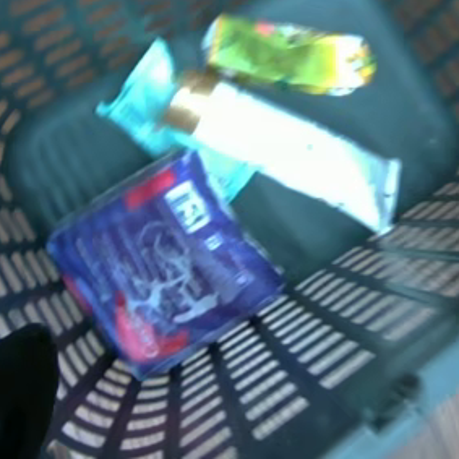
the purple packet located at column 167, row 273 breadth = 4.5in
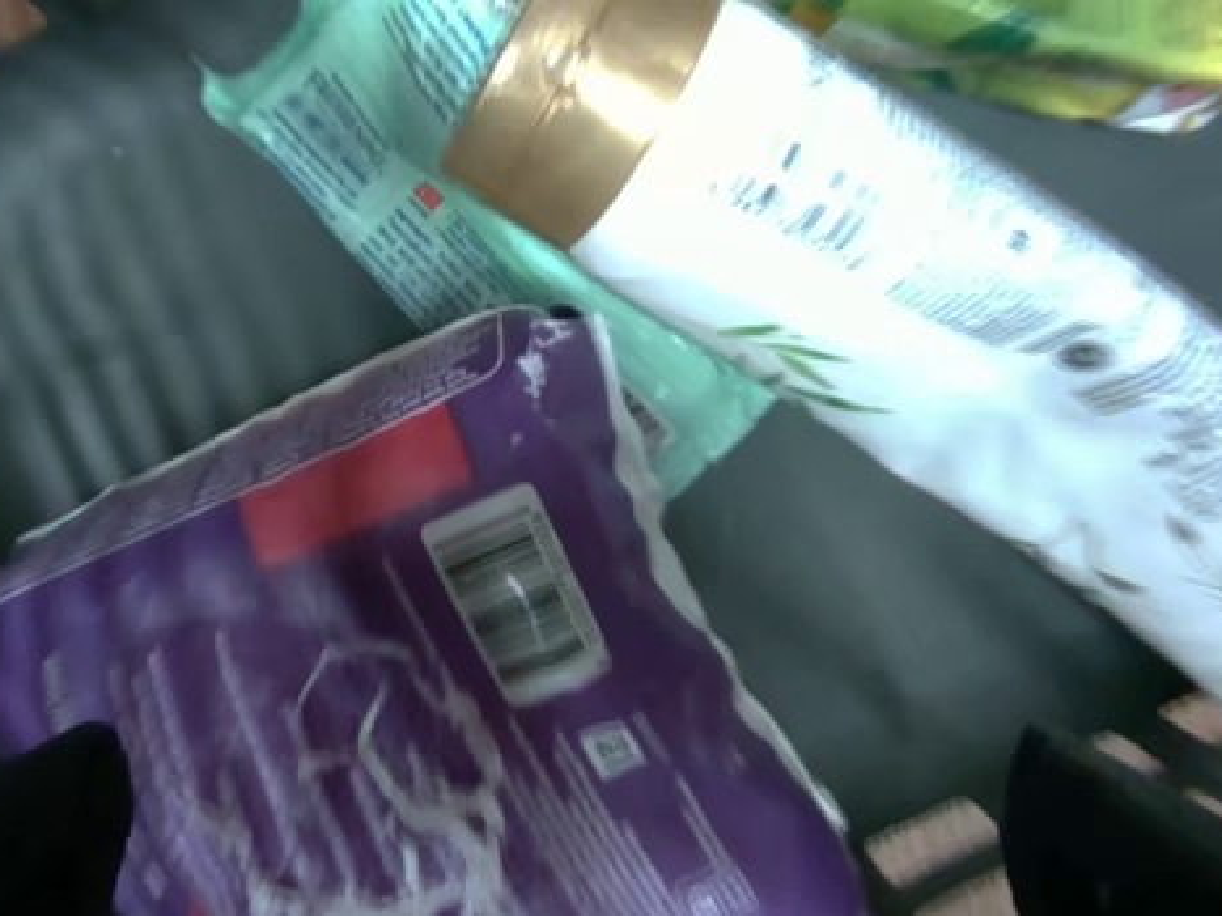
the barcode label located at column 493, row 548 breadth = 0.7in
